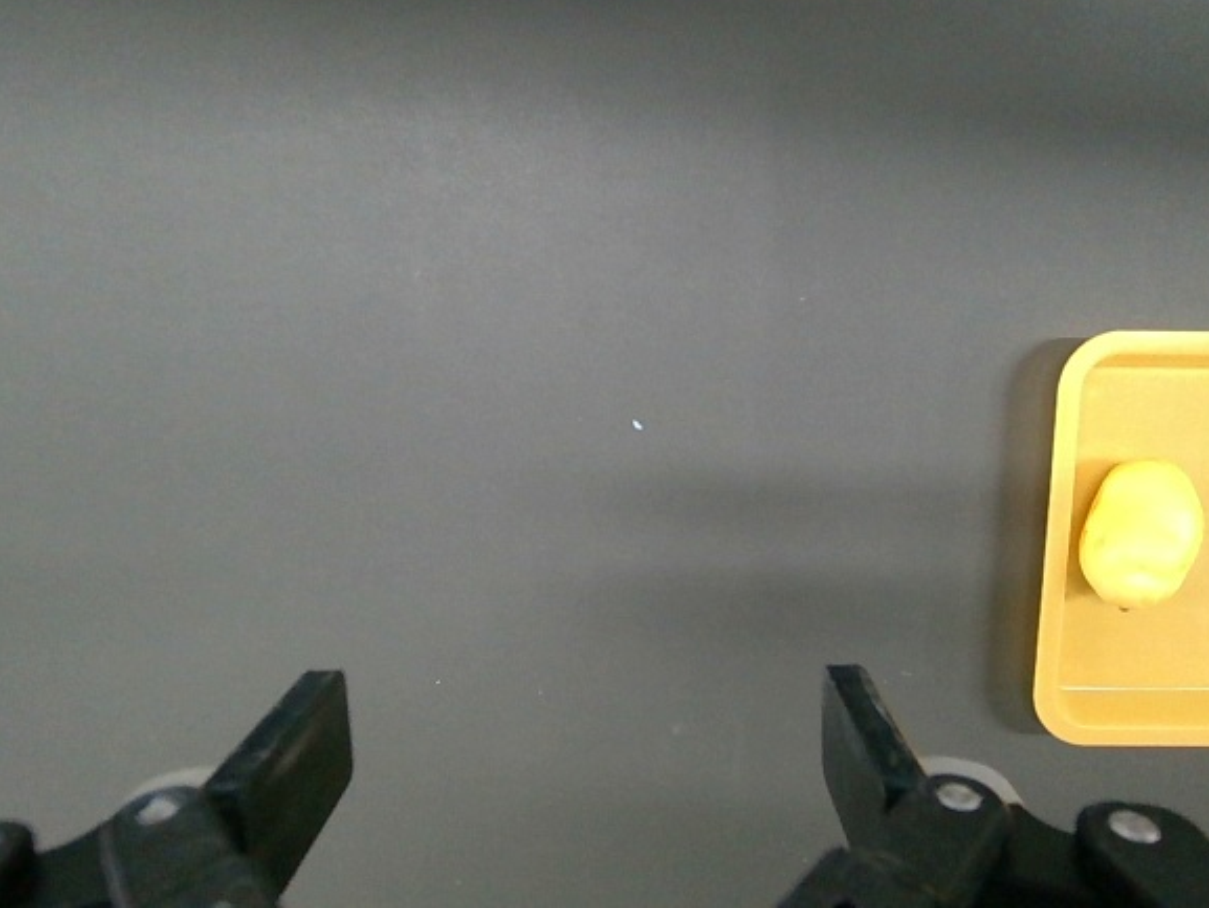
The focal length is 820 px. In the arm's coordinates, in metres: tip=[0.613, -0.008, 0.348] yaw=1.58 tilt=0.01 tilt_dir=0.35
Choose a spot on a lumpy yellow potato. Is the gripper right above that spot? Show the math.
Lumpy yellow potato: pixel (1142, 535)
Where the gripper would land: (622, 460)
Gap right in the image ≈ 0.307 m
Gap up in the image ≈ -0.044 m
Image right, in the arm's axes = (cos(yaw), sin(yaw)) = (cos(1.58), sin(1.58)) = (-0.009, 1.000)
Image up, in the arm's axes = (-sin(yaw), cos(yaw)) = (-1.000, -0.009)
Move = gap right × image right + gap up × image up = 0.307 × (-0.009, 1.000) + (-0.044) × (-1.000, -0.009) = (0.041, 0.307) m
Target = tip + move = (0.613, -0.008) + (0.041, 0.307) = (0.654, 0.299) m
Distance to move = √(0.041² + 0.307²) = 0.310 m
Lined up (within 0.02 m)? 0.310 ≥ 0.02, so no
